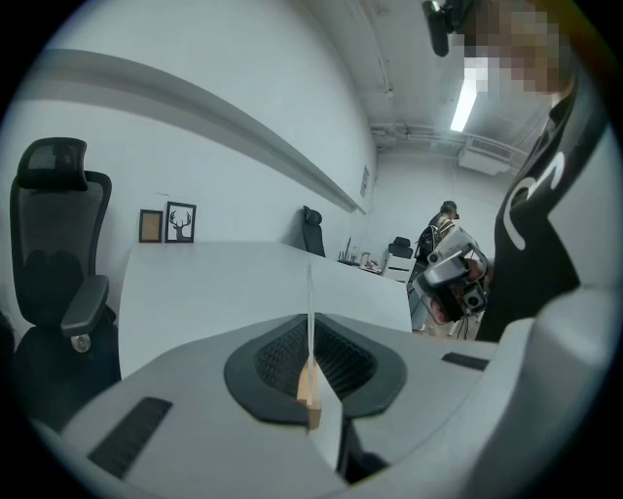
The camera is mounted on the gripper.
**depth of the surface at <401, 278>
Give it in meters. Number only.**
1.25

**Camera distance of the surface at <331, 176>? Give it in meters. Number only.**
1.38

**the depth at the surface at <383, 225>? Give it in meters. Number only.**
2.78

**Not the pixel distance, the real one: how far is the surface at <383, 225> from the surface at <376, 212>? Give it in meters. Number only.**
0.30

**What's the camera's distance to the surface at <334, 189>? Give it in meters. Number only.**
1.72

